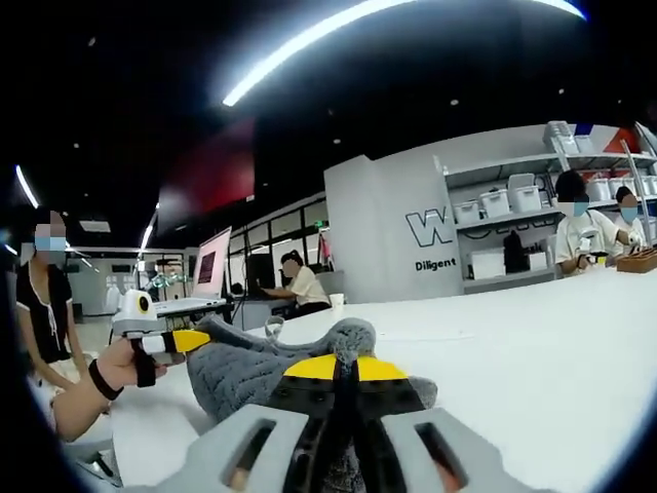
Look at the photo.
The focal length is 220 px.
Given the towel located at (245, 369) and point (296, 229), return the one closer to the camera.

the towel located at (245, 369)

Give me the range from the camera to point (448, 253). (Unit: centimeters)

245.5 cm

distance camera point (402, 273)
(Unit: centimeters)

274.1 cm

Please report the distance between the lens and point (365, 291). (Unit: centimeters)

280.7 cm

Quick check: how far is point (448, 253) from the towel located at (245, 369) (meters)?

2.707 m

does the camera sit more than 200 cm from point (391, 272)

yes

